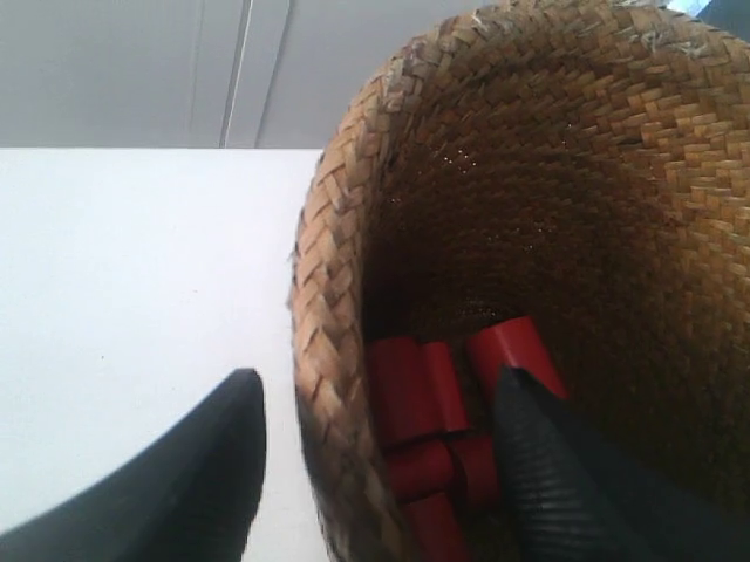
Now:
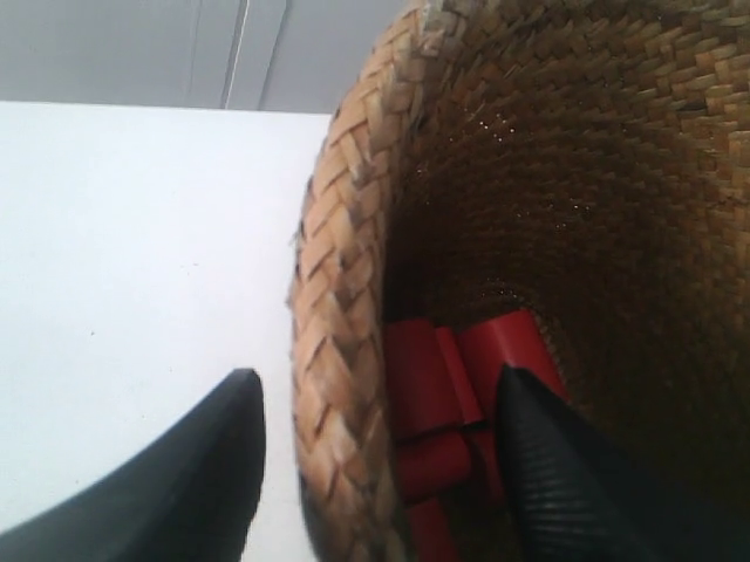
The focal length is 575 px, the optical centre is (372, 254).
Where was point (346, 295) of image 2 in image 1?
[332, 296]
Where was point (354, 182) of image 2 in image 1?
[336, 211]
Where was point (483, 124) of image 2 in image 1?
[447, 159]
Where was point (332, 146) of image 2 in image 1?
[318, 185]
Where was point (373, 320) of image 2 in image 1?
[353, 315]
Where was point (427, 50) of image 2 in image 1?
[390, 108]
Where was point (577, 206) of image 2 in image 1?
[540, 230]
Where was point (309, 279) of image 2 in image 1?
[304, 285]
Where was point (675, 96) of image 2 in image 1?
[614, 132]
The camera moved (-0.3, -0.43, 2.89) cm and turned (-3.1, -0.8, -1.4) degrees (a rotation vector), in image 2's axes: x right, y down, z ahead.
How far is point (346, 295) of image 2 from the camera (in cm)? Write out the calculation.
Same point in image 1: (332, 296)
Lens distortion: small
With the camera's turn undone = (332, 296) rotated by (3.1, 0.8, 1.4) degrees = (340, 264)
Parallax in y = 264 − 295 = -31 px
Pixels from centre = 264 − 254 = 10 px
Depth = (focal length × move down − pixels from centre × move ahead) ÷ parallax = (575 × (-0.43) − 10 × 2.89) ÷ (-31) = (-247.25 − 28.9) ÷ (-31) = -276.15 ÷ (-31) = 8.9 cm
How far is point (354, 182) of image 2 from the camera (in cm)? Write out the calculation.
Same point in image 1: (336, 211)
Lens distortion: small
With the camera's turn undone = (336, 211) rotated by (3.1, 0.8, 1.4) degrees = (345, 179)
Parallax in x = 345 − 354 = -9 px, too small to triangulate
Estimated depth ≈ 9.8 cm
